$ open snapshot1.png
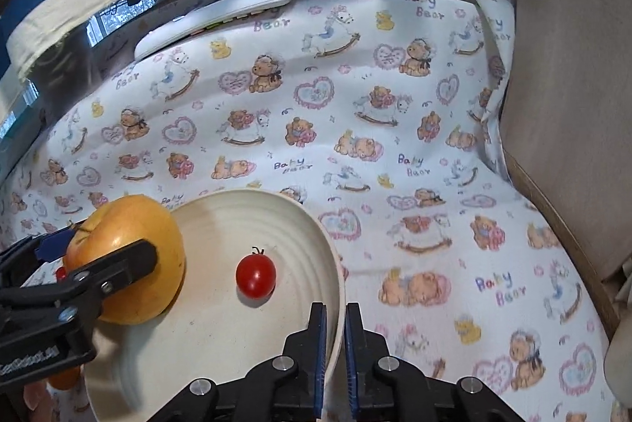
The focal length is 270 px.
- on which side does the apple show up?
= left
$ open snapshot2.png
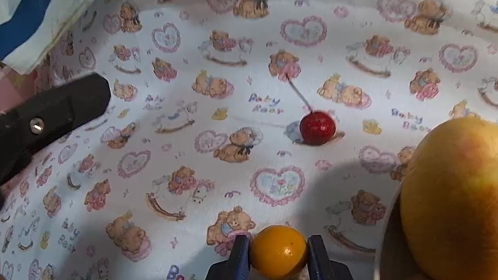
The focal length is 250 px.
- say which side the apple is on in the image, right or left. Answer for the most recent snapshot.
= right
